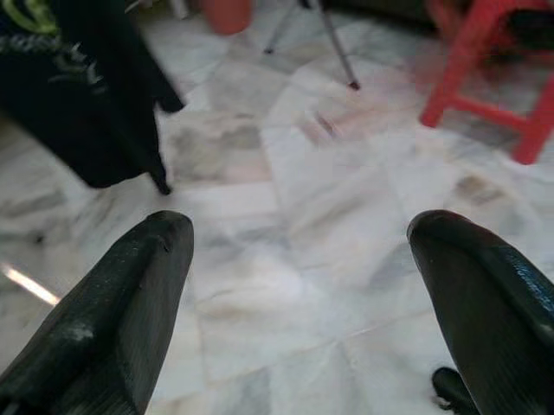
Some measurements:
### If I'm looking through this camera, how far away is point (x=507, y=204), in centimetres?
90.8cm

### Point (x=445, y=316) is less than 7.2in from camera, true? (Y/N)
Y

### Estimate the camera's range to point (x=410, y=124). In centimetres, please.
108.3cm

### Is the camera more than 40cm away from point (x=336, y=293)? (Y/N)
Y

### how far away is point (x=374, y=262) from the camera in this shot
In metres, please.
0.881m

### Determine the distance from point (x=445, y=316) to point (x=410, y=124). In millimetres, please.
1099mm

